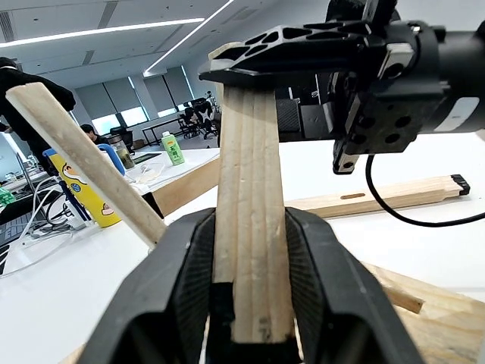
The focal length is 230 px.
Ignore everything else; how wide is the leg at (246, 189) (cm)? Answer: 2.6 centimeters
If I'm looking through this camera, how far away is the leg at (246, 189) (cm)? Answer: 9.1 centimeters
